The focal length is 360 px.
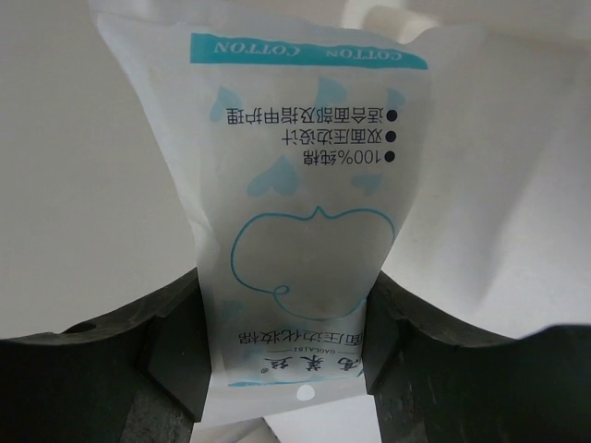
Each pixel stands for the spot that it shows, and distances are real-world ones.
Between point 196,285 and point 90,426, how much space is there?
5.0 cm

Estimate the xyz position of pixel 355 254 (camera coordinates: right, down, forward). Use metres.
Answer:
(0.015, 0.010, 0.105)

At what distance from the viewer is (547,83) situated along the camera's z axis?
0.142 meters

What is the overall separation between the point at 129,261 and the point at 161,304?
44.5cm

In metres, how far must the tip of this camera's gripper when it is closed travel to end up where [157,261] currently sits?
0.420

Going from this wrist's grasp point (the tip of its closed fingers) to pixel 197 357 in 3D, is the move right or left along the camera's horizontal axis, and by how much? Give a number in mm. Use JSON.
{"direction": "left", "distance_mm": 26}

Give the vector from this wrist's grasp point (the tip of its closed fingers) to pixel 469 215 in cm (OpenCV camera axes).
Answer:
(9.1, -2.1, 3.6)

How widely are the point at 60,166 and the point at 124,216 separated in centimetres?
9.7

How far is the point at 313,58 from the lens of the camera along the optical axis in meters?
0.083

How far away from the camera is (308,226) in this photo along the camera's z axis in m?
0.099

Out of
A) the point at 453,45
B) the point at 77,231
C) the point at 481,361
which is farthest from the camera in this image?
the point at 77,231

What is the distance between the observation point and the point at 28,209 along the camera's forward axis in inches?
14.65

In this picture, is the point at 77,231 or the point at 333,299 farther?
the point at 77,231

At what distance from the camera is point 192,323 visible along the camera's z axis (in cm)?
10.4

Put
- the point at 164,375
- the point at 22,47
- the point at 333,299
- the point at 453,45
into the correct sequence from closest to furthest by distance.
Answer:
the point at 164,375, the point at 333,299, the point at 453,45, the point at 22,47

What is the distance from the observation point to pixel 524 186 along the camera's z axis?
16.6cm

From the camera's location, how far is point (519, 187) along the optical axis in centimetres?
16.7

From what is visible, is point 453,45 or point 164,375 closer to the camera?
point 164,375

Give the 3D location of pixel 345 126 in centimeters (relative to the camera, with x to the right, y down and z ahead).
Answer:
(1.0, -2.3, 8.9)

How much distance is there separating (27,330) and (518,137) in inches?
21.42

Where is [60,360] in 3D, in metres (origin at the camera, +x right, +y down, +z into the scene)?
(-0.033, 0.019, 0.049)

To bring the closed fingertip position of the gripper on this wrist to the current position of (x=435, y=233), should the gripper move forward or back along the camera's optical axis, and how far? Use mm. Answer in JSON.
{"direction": "forward", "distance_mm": 53}

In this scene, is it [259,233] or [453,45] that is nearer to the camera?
[259,233]

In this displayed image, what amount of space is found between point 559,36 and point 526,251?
0.094m

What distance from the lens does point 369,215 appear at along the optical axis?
0.328 feet

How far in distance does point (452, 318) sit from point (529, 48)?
120mm

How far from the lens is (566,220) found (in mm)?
160
